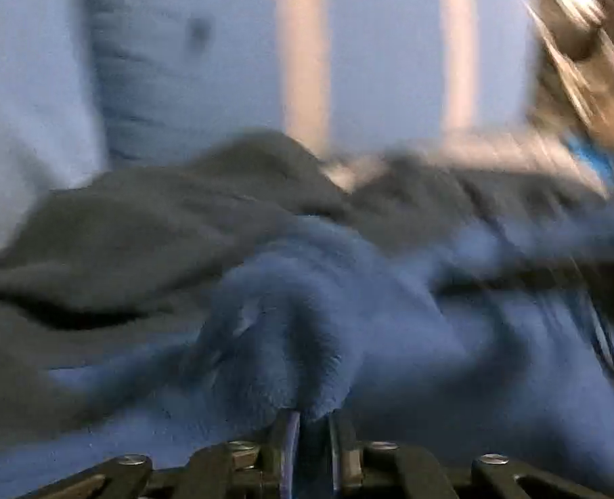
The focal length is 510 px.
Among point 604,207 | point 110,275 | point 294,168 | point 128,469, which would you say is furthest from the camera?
point 604,207

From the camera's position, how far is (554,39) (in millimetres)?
618

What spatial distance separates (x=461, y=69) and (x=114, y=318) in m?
0.458

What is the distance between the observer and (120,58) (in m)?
0.337

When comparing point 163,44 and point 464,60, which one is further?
point 464,60

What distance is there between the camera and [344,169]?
46.1 centimetres

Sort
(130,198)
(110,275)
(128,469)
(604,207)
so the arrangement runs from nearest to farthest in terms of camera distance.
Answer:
(128,469)
(110,275)
(130,198)
(604,207)

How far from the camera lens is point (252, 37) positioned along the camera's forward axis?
0.377m

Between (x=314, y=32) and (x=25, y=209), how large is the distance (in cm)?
27.4

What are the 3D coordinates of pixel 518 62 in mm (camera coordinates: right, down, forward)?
(278, -256, 589)

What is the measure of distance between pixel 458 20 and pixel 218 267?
0.409 meters

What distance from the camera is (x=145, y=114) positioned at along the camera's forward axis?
35.5 centimetres

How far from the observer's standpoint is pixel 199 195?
32.8cm

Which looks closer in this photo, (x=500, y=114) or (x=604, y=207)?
(x=604, y=207)

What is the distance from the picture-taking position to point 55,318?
0.231 meters

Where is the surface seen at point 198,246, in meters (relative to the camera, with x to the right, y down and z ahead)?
(-0.065, -0.003, 0.295)

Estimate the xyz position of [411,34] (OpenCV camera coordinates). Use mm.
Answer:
(103, -222, 467)

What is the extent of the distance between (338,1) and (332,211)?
0.204 m

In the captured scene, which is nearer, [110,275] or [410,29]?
[110,275]

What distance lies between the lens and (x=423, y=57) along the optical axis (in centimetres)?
48.4

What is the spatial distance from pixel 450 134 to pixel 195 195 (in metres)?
0.333

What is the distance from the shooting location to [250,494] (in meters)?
0.084
